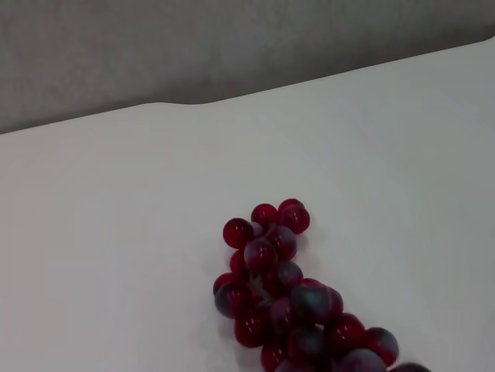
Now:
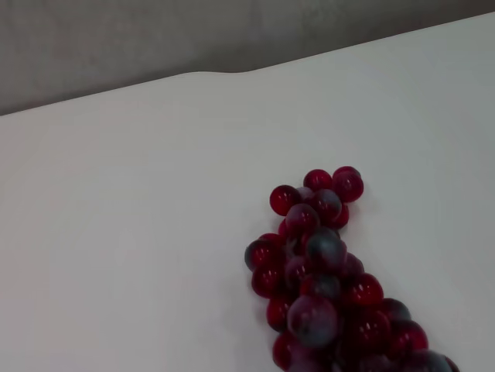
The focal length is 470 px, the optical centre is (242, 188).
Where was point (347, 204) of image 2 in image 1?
[296, 236]
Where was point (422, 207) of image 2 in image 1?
[364, 238]
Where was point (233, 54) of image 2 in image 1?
[192, 86]
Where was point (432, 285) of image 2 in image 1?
[371, 314]
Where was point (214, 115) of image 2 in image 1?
[171, 146]
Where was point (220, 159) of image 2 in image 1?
[175, 190]
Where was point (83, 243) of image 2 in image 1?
[34, 275]
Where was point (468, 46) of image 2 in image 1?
[411, 84]
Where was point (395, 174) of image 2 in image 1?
[340, 206]
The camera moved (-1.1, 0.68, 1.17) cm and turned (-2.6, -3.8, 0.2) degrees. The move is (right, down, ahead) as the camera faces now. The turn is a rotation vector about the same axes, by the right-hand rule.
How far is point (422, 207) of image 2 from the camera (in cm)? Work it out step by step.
In image 1: (364, 238)
Lens distortion: small
Corrected for the turn = (364, 238) rotated by (2.6, 3.8, -0.2) degrees = (398, 217)
Disparity in x = 398 − 422 = -24 px
Pixels from centre = 398 − 242 = 156 px
Depth = (focal length × move right − pixels from centre × move ahead) / disparity = (470 × (-1.1) − 156 × 1.17) / (-24) = (-517 − 182.52) / (-24) = -699.52 / (-24) = 29.1 cm
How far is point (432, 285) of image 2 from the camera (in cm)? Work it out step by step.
In image 1: (371, 314)
Lens distortion: small
Corrected for the turn = (371, 314) rotated by (2.6, 3.8, -0.2) degrees = (404, 293)
Disparity in x = 404 − 432 = -28 px
Pixels from centre = 404 − 242 = 162 px
Depth = (focal length × move right − pixels from centre × move ahead) / disparity = (470 × (-1.1) − 162 × 1.17) / (-28) = (-517 − 189.54) / (-28) = -706.54 / (-28) = 25.2 cm
